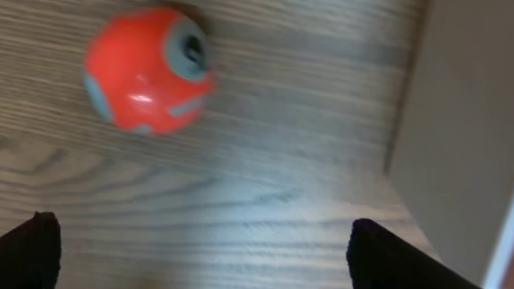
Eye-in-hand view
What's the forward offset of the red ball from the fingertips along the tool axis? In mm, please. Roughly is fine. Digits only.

63

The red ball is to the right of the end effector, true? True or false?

False.

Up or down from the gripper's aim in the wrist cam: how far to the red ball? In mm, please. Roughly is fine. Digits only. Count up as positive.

+18

